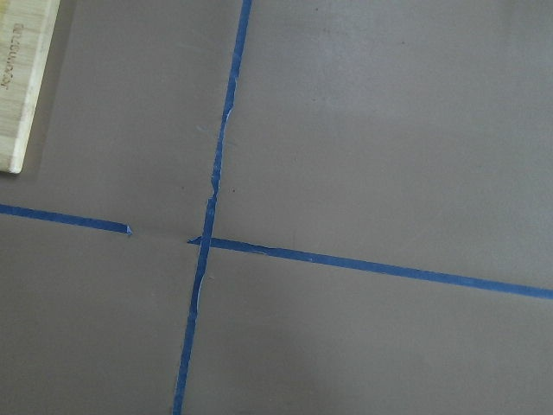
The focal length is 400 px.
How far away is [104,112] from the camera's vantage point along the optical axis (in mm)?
431

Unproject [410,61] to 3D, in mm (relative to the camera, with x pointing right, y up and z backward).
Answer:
(144, 156, -431)

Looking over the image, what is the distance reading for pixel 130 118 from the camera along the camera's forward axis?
43.0cm

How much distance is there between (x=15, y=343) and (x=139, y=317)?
0.13 meters

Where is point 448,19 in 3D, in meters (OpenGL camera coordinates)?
(0.186, 0.202, -0.432)

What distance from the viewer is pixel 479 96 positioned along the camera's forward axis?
0.43 meters

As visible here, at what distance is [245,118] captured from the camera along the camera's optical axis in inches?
16.89

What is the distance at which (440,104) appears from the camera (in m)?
0.43

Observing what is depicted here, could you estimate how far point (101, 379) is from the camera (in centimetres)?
41.9

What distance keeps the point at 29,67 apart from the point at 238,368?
0.39 metres

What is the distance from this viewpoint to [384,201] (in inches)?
16.72

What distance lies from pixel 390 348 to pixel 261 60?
0.34m

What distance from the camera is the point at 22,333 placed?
1.382 feet

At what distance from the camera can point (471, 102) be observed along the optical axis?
42.8 cm

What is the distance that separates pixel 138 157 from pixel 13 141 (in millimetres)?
128

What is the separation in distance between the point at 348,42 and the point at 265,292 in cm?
28.3

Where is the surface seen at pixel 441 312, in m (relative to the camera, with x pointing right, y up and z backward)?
(0.173, -0.112, -0.420)

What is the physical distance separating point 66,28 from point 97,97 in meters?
0.08
